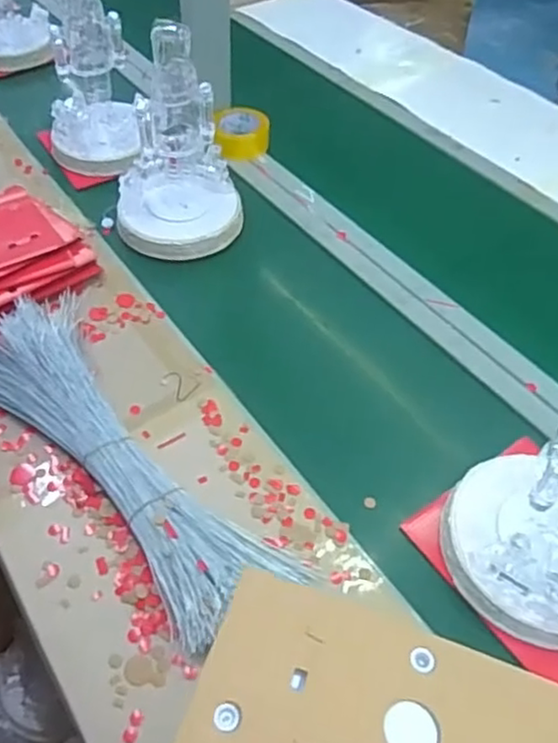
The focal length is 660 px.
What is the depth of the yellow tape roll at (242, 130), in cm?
126.8
